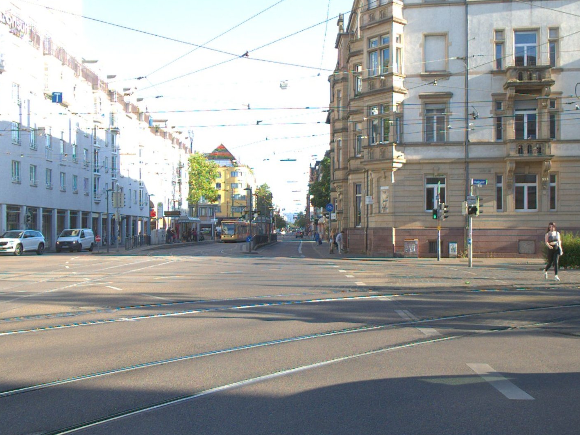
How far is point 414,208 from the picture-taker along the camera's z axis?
39.1m

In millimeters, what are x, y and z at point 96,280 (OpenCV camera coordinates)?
(-5932, 1835, 20164)

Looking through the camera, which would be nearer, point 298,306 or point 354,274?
point 298,306

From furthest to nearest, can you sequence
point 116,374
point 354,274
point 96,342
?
point 354,274 → point 96,342 → point 116,374

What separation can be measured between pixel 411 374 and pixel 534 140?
32.8 m

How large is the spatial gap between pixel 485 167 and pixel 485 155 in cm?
63

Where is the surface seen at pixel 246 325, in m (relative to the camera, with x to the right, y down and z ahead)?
(-0.69, 1.63, 10.45)

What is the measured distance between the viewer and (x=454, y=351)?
8.26 meters

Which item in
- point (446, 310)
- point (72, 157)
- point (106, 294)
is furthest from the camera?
point (72, 157)

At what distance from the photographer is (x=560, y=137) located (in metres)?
37.8

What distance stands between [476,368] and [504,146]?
32961mm

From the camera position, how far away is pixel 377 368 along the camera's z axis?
23.8 feet

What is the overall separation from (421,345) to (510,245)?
30864 millimetres

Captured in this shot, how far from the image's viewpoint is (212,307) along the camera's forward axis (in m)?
13.1

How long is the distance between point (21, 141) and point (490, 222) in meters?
34.4

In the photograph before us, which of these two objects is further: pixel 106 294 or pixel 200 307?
pixel 106 294

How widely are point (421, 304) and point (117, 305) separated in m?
6.13

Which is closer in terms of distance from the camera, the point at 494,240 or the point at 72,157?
the point at 494,240

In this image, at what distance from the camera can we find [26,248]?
4380 centimetres

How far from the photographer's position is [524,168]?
37883 mm

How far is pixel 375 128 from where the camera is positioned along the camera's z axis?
39.8 metres

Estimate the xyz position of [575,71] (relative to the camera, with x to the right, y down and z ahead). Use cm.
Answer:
(1618, -792, 3775)

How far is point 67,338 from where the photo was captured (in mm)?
9239
